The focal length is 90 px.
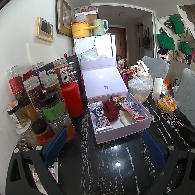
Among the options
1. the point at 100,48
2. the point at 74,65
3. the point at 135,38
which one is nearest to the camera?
the point at 74,65

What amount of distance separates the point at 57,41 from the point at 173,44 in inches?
83.88

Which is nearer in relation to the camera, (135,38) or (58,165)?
(58,165)

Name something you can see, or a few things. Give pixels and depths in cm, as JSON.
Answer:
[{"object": "table", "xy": [104, 165], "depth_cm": 22.3}]

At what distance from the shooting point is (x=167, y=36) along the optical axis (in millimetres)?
1205

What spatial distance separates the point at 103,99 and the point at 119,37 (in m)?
3.87

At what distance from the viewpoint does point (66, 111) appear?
30.0 centimetres

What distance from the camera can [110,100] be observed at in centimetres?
45.0

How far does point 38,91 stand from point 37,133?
13.9 centimetres

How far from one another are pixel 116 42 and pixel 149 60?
3.18 m

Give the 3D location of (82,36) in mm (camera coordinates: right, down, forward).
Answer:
(-195, -737, 919)

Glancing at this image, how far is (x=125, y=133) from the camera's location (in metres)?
0.30

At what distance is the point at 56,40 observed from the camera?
25.39 inches

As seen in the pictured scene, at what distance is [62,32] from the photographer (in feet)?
2.23

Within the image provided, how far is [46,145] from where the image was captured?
73 mm

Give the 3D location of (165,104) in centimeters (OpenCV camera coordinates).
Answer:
(32.9, 3.1, 36.2)

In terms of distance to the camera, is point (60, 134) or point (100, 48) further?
point (100, 48)

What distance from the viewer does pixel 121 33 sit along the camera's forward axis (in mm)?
3118
